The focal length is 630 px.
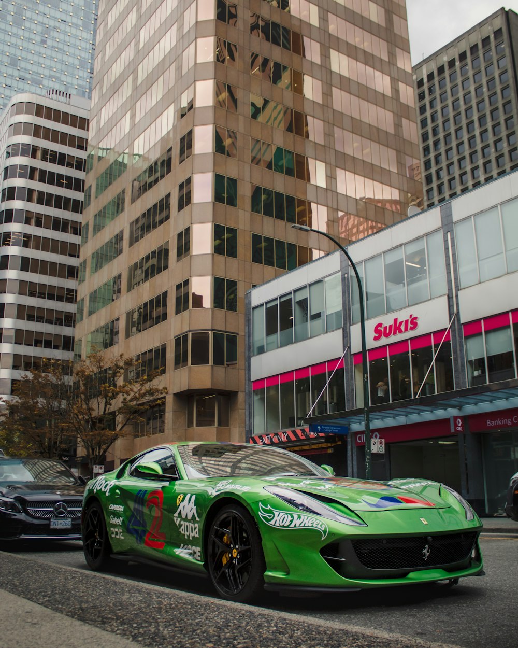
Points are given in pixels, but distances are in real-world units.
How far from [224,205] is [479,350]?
23.8 m

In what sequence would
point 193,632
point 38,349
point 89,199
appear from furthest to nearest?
point 38,349 > point 89,199 > point 193,632

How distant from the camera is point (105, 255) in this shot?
54.7 meters

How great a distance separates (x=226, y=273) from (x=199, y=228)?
353 cm

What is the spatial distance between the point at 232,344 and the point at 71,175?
4892 centimetres

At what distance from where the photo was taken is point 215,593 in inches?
198

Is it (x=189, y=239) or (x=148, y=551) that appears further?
(x=189, y=239)

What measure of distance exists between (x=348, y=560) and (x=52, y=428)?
37629 millimetres

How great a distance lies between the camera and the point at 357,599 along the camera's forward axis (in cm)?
459

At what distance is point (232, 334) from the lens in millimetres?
40719

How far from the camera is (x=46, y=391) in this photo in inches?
1560

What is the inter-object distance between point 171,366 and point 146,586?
124 feet

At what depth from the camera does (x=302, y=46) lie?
49.9 metres

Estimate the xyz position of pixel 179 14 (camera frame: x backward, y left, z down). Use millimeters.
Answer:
(-48156, 6103, -23755)

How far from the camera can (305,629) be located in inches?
128

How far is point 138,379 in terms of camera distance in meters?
43.2

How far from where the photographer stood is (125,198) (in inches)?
2066

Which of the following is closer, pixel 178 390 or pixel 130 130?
pixel 178 390

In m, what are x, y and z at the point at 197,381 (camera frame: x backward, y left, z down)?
(-39.62, 3.91, 3.61)

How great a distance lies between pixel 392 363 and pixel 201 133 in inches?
956

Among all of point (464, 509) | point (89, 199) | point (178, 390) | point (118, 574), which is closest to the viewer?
point (464, 509)

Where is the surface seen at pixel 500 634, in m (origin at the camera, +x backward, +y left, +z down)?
(-3.49, -1.34, 1.73)

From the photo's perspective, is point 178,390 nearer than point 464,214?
No
